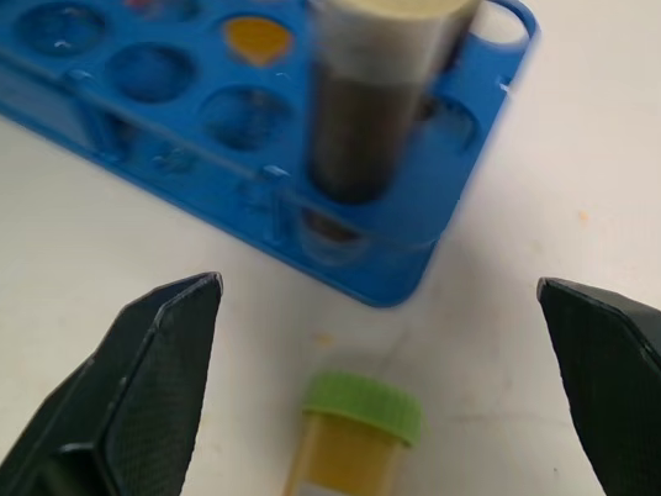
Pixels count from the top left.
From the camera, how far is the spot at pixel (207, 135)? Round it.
Somewhere near 15 centimeters.
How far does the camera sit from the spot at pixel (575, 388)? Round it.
About 9 centimeters from the camera.
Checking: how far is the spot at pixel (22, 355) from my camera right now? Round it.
Estimated at 16 centimeters.
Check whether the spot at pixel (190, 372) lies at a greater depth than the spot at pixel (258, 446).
No.
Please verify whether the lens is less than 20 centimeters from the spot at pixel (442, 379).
Yes.
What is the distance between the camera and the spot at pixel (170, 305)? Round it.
The spot at pixel (170, 305) sits about 8 centimeters away.
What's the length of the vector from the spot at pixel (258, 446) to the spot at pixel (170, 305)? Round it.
approx 9 centimeters
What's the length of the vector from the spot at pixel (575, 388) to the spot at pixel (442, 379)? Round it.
Close to 9 centimeters.
